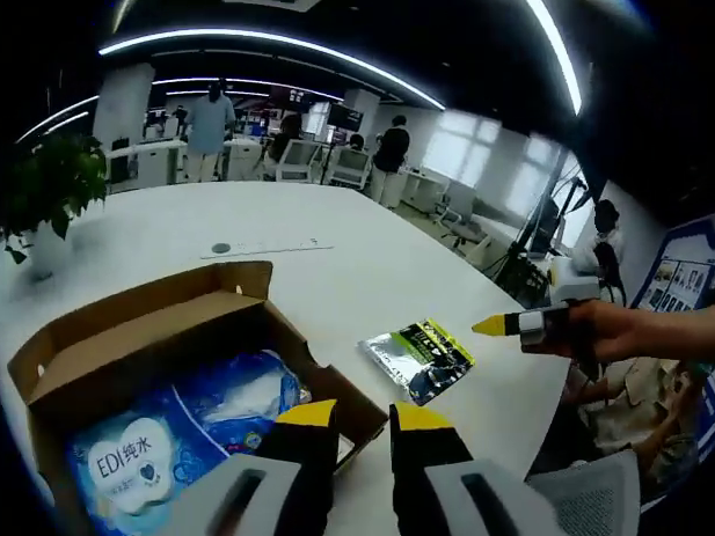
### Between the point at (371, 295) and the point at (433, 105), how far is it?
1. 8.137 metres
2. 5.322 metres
2.

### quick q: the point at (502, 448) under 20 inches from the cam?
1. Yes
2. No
1.

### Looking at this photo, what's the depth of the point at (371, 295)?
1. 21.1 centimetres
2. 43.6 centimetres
2.

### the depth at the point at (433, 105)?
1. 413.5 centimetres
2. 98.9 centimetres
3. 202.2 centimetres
1.

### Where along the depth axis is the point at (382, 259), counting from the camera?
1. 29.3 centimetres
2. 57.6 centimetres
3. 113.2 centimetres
2.

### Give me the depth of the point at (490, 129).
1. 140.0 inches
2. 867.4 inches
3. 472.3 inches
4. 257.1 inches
1.

